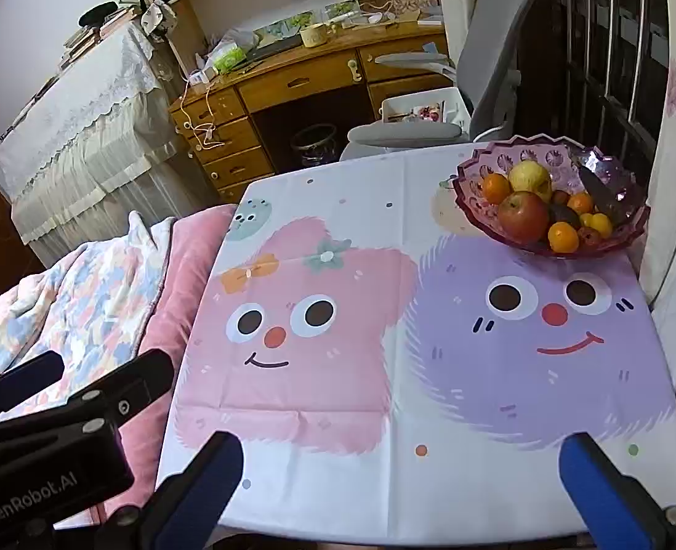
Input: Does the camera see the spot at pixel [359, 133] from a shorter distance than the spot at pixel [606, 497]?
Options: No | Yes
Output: No
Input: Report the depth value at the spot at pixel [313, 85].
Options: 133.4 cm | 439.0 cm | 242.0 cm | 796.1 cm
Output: 133.4 cm
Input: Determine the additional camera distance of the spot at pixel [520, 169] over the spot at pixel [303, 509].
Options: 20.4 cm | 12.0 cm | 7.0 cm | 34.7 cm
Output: 12.0 cm
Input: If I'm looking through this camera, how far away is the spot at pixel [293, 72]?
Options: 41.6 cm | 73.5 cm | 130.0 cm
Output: 130.0 cm
